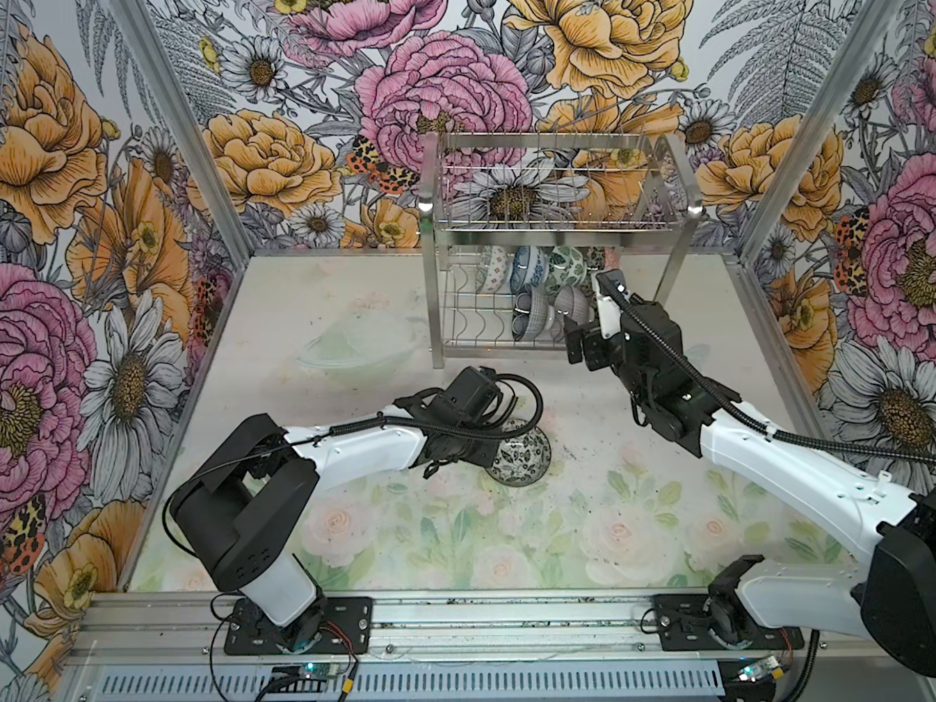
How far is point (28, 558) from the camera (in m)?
0.663
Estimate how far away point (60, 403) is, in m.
0.714
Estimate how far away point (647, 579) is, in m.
0.800
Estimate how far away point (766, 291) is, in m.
1.217
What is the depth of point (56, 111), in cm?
70.3
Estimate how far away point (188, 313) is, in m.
1.035
